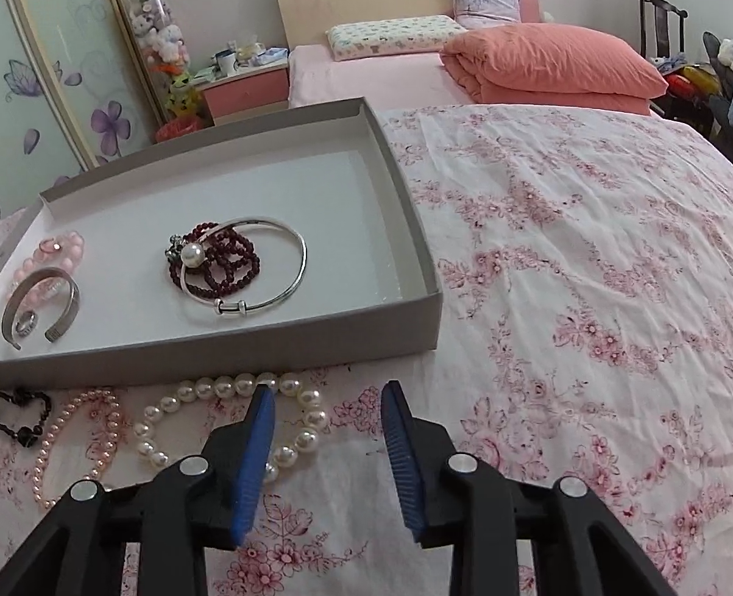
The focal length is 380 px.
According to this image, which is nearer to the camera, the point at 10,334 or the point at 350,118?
the point at 10,334

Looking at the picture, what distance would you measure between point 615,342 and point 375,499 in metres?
0.12

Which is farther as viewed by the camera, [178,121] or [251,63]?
[178,121]

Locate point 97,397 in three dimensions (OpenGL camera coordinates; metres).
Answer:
(-0.131, -0.050, -0.146)

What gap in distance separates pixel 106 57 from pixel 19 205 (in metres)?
1.01

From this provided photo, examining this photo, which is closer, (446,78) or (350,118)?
(350,118)

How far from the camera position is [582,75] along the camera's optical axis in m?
0.82

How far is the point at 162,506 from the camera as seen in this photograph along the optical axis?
0.05 metres

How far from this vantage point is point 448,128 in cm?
28.4

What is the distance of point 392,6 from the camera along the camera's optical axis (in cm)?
155.9

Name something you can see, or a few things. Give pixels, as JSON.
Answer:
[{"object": "thin silver bangle", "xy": [296, 275]}]

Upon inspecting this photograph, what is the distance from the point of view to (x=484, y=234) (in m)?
0.20

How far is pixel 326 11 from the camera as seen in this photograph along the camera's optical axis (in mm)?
1544

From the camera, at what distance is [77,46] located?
1008 mm

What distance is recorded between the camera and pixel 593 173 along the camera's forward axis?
0.759 ft

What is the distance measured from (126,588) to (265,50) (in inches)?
84.06

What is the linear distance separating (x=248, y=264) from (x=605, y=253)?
0.20 meters

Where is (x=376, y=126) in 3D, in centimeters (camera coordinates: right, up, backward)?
(0.9, 11.2, -22.8)
